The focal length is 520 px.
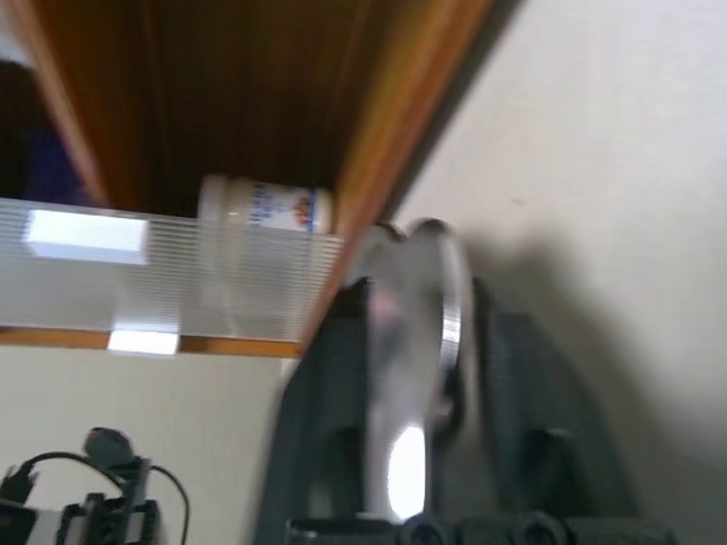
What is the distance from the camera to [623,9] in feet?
0.43

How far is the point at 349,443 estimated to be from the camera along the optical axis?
72mm

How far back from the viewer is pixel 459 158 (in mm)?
224

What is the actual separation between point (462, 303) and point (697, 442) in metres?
0.06

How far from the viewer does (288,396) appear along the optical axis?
0.08 metres

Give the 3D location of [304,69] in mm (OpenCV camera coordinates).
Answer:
(-48, -165, 418)

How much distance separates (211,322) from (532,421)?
408 millimetres

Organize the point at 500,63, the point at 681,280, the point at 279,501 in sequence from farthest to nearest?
the point at 500,63 → the point at 681,280 → the point at 279,501

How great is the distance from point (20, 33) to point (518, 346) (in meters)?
0.23

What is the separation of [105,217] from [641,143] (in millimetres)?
272

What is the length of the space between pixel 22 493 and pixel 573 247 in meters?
0.41

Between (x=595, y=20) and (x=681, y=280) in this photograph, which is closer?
(x=681, y=280)

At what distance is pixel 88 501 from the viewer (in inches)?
14.25

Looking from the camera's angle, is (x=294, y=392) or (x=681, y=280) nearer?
(x=294, y=392)

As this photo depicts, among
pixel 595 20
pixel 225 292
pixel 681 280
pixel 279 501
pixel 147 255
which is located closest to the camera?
pixel 279 501

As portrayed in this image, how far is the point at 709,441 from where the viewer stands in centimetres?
10.3

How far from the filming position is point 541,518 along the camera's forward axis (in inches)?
2.38

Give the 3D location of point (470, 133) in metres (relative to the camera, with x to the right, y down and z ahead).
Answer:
(0.045, -0.058, 0.215)

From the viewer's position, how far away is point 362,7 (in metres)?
0.36

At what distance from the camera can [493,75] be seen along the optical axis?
0.647ft

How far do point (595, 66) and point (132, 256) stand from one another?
260 millimetres

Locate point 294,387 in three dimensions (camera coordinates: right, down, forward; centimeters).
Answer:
(-1.0, 1.7, 7.8)

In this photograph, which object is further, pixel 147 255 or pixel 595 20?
pixel 147 255
